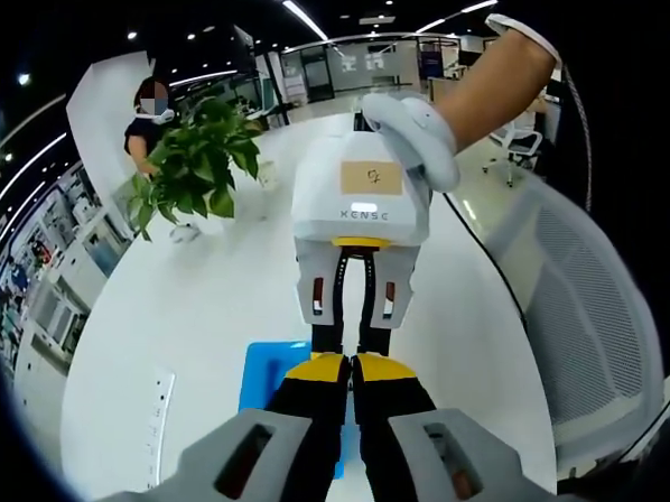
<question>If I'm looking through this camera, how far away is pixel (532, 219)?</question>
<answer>approximately 0.28 metres</answer>
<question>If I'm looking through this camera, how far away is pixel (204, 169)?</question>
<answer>approximately 0.39 metres</answer>
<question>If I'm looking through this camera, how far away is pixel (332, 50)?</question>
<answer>approximately 4.17 metres</answer>
